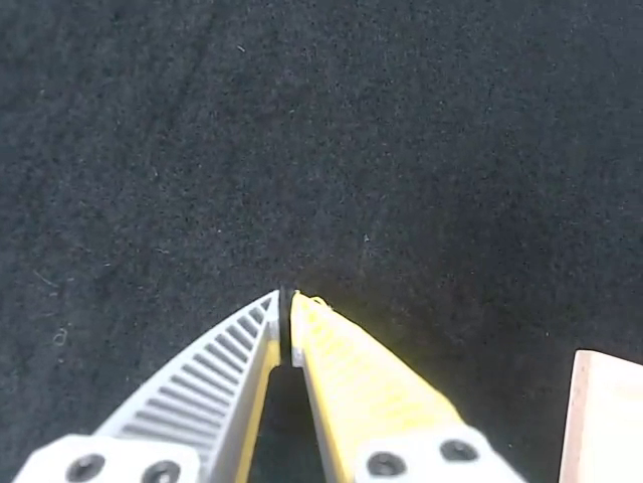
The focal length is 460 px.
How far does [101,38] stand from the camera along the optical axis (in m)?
0.166

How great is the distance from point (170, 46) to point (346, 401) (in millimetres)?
142

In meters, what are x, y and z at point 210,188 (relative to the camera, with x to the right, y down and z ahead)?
(-0.035, -0.016, 0.161)

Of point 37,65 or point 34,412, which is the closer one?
point 34,412

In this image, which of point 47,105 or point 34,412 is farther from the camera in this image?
point 47,105

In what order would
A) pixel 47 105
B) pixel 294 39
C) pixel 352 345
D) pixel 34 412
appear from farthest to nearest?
pixel 294 39 > pixel 47 105 > pixel 34 412 > pixel 352 345

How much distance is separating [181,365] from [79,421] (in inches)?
2.40

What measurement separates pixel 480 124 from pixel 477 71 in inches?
0.93

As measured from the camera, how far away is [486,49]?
194 mm

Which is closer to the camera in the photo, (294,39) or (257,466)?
(257,466)

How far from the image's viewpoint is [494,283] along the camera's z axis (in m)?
0.171

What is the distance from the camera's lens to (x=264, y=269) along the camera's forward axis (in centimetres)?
15.8

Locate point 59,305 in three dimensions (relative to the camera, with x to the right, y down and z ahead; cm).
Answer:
(-7.9, 2.2, 14.4)

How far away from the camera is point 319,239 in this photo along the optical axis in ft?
0.537

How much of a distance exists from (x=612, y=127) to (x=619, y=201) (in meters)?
0.033

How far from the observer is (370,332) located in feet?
0.522

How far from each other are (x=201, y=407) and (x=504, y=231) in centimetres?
13.4

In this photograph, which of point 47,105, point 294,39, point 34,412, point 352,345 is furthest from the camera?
point 294,39

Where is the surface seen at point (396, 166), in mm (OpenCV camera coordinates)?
(33, -26, 175)

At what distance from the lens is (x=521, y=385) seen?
16.4 cm

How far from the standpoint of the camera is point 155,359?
146 millimetres

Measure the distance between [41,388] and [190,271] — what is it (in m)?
0.055

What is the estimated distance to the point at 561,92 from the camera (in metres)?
0.196
